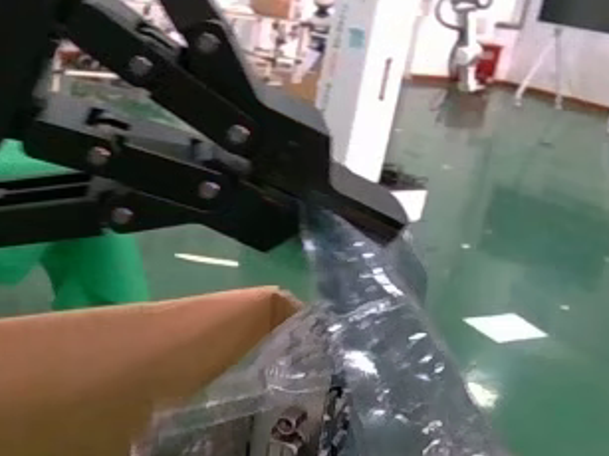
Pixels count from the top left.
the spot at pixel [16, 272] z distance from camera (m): 1.32
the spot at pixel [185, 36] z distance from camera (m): 0.17
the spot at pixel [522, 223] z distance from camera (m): 4.02
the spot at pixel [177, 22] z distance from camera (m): 0.17
